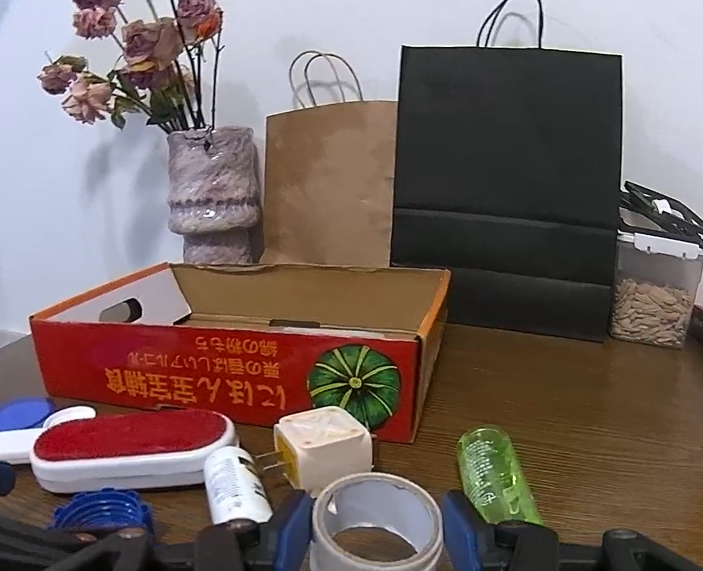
By my estimate, pixel (164, 25) is 54.4 centimetres from the camera.
The camera sees pixel (363, 304) at a depth of 52.8 centimetres.
The nearer to the camera, of pixel (269, 283) and pixel (122, 485), is pixel (122, 485).
